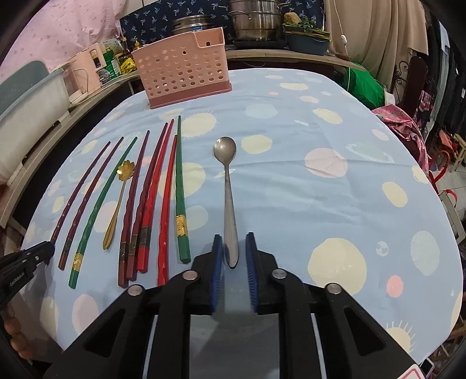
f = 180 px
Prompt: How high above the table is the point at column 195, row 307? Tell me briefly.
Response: It's 4.8 cm up.

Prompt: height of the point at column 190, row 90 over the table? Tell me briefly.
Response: It's 1.8 cm up.

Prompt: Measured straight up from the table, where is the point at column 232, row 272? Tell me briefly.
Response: Its height is 0.0 cm.

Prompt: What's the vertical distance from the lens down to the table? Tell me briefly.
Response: It's 12.3 cm up.

